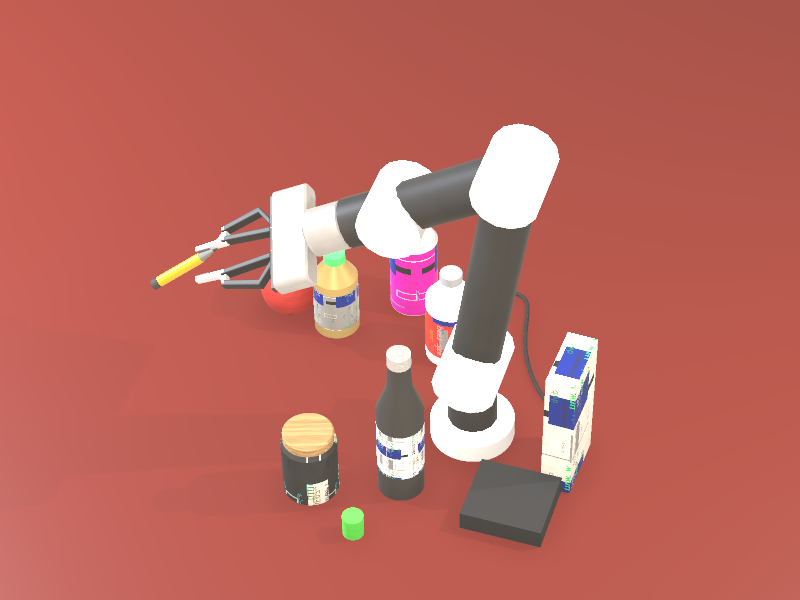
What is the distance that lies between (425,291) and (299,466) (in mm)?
384

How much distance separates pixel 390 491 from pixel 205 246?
1.286ft

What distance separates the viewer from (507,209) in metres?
2.311

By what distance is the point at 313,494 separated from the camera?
253.9 cm

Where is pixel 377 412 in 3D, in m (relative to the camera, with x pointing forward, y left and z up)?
(2.483, 0.028, -0.138)

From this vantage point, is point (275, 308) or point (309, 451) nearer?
point (309, 451)

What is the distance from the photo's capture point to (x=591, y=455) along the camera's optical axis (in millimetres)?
2616

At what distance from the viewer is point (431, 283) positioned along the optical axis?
2778 millimetres

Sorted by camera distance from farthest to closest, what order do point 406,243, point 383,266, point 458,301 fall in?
point 383,266
point 458,301
point 406,243

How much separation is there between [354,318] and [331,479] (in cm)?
30.8

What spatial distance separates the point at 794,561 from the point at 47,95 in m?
1.409

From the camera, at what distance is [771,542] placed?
250.6 cm

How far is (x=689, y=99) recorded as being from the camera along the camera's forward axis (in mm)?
3161

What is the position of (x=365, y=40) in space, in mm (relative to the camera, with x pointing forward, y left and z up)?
(3287, 56, 420)

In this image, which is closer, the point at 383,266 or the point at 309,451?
the point at 309,451

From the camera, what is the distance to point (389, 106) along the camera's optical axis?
315.9 centimetres

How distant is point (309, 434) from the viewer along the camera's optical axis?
2.506 meters
